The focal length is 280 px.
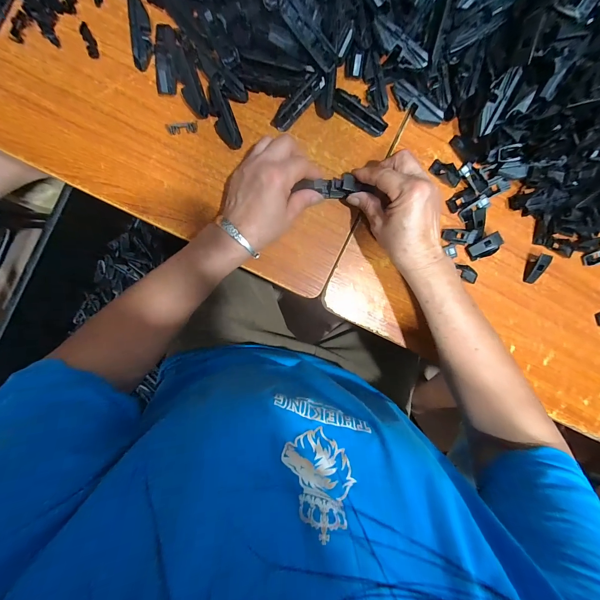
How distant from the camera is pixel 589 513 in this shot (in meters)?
0.214

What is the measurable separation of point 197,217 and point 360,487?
32.5cm

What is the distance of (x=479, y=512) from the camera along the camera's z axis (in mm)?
222

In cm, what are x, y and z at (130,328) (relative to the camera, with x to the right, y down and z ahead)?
(-16.5, 2.8, 26.9)

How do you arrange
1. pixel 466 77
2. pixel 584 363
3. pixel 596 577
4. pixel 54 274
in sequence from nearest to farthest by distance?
1. pixel 596 577
2. pixel 466 77
3. pixel 584 363
4. pixel 54 274

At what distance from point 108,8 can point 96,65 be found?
0.225 ft

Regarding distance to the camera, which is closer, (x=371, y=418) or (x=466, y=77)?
(x=371, y=418)

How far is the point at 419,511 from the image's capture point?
0.192 metres

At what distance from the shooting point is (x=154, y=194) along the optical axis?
33.4 centimetres

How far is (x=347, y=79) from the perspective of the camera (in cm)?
34.5

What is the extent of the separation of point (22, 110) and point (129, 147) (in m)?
0.122

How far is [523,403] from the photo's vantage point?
27.5 cm

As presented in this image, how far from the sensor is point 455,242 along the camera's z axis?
36.2 cm

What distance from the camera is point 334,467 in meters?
0.216

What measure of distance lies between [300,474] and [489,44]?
48.0cm

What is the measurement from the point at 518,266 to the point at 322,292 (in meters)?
0.278

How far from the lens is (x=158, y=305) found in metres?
0.275

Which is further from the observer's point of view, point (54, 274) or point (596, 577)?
point (54, 274)

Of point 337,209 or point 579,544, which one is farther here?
point 337,209

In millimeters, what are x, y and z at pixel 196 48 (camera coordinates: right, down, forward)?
(-120, -292, 321)

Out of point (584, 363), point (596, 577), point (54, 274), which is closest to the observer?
point (596, 577)

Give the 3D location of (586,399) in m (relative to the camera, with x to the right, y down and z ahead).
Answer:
(0.421, 0.146, 0.405)

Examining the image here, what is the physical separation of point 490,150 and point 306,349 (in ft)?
1.218
